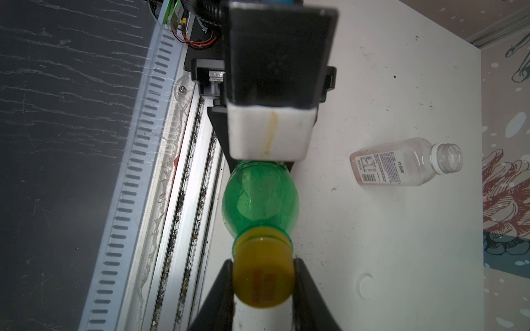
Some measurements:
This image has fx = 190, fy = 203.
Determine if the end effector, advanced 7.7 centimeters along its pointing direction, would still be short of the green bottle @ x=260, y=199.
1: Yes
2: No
2
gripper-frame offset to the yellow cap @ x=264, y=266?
left 0.0 centimeters, then up 1.5 centimeters, then back 0.9 centimeters
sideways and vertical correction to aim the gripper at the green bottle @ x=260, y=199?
left 0.3 centimeters, then up 1.8 centimeters
